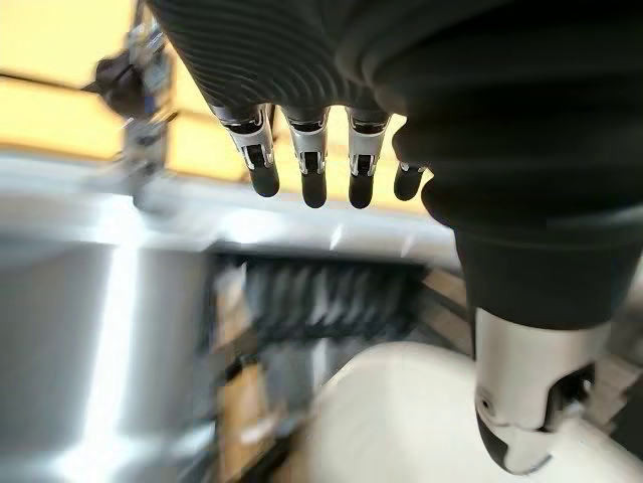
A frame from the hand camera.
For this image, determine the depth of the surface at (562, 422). I'd say 78 millimetres.
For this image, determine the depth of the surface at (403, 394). I'd say 208 millimetres.
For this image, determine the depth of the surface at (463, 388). I'd say 193 millimetres.
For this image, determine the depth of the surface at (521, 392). I'd say 77 millimetres.
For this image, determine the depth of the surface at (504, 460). I'd say 95 millimetres.
